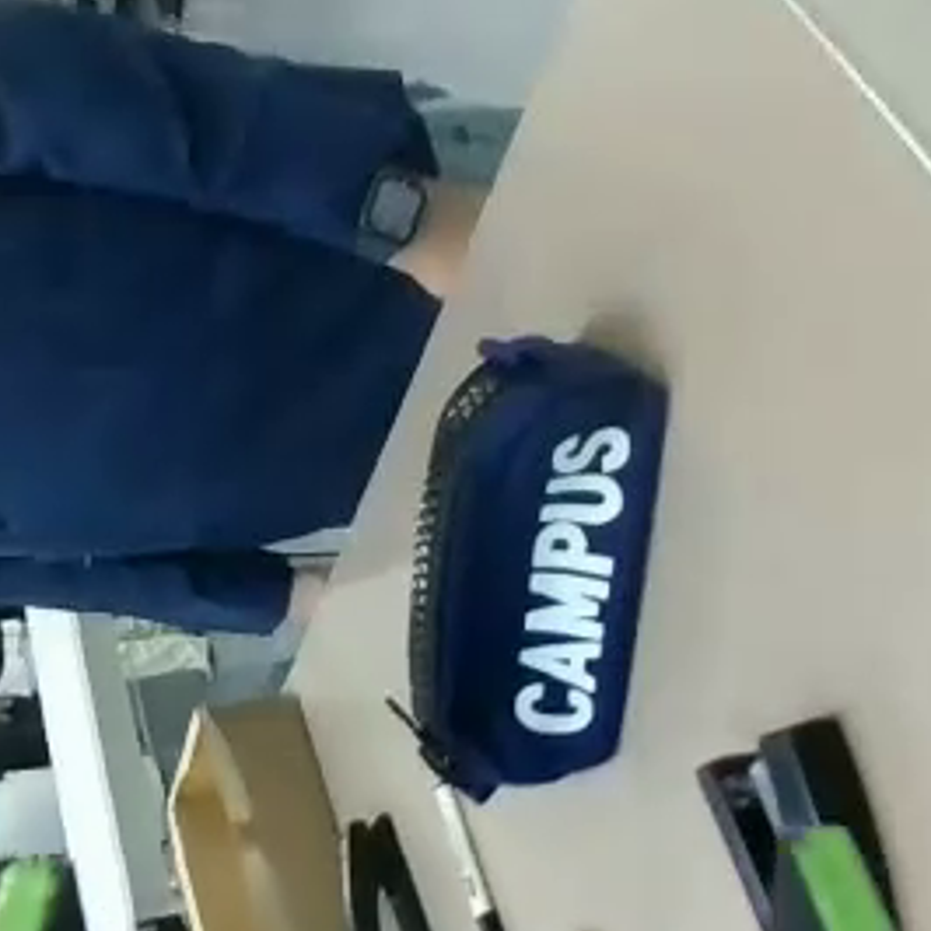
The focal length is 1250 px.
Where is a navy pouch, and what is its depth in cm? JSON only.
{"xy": [540, 572], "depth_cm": 55.5}
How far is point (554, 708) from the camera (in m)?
0.58
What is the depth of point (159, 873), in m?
2.15
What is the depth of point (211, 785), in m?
1.10
